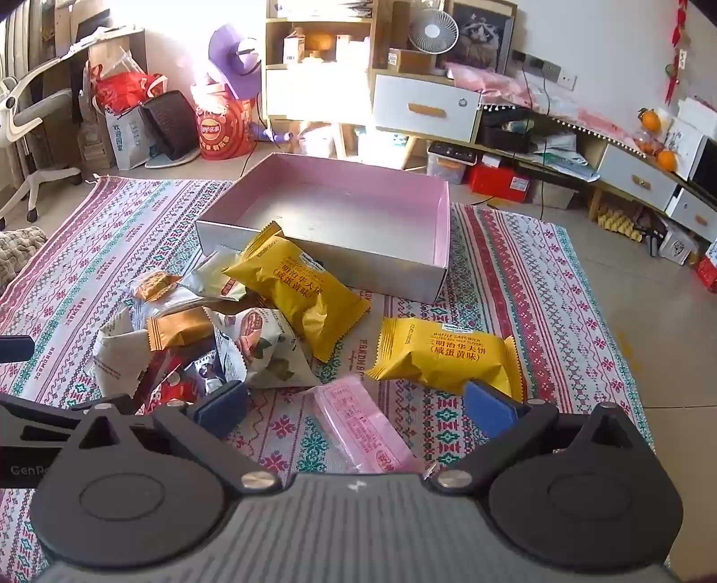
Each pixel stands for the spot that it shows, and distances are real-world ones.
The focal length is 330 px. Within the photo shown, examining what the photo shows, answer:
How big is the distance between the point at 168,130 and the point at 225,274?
1351mm

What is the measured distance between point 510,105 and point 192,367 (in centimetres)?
120.4

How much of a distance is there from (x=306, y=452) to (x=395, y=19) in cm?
130.8

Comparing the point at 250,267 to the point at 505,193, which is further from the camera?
the point at 505,193

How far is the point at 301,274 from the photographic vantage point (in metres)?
0.252

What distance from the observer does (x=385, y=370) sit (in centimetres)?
22.4

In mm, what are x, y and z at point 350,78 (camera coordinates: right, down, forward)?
(-19, -781, 961)

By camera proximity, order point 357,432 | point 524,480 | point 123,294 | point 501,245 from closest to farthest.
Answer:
1. point 524,480
2. point 357,432
3. point 123,294
4. point 501,245

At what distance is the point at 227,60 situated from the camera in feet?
3.067

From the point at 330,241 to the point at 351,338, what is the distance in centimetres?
13.7

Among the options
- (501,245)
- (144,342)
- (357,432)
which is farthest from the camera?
(501,245)

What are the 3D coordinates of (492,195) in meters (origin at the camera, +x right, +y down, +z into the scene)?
(0.535, -0.431, 1.183)

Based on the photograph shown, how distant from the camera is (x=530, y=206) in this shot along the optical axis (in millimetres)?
1174

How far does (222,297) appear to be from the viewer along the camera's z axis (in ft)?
0.842

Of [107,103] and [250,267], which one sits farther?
[107,103]

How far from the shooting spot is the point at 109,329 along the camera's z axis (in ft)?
0.714

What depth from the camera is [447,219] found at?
343 mm

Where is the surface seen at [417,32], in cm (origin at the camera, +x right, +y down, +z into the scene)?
(22.3, -98.0, 88.4)

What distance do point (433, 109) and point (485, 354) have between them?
1065 millimetres

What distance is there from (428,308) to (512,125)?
101.9 cm

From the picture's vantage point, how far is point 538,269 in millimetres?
374

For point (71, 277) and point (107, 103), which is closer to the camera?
point (71, 277)

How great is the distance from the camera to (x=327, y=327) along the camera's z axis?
0.254 meters
